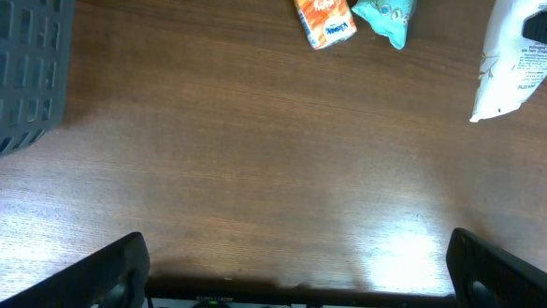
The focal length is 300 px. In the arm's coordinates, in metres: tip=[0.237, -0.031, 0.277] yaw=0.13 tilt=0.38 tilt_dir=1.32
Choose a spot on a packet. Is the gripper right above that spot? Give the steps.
Packet: at (518, 61)
Where the gripper would land: (265, 143)
Error right in the image ≈ 0.225 m
Error up in the image ≈ 0.089 m
Image right, in the arm's axes = (cos(yaw), sin(yaw)) = (cos(0.13), sin(0.13)) = (0.992, 0.130)
Image up, in the arm's axes = (-sin(yaw), cos(yaw)) = (-0.130, 0.992)
Move = error right · image right + error up · image up = 0.225 · (0.992, 0.130) + 0.089 · (-0.130, 0.992) = (0.212, 0.118) m
New position = tip + move = (0.237, -0.031) + (0.212, 0.118) = (0.449, 0.087) m
Length of the move = √(0.212² + 0.118²) = 0.243 m
Lined up (within 0.02 m)? 0.243 ≥ 0.02, so no
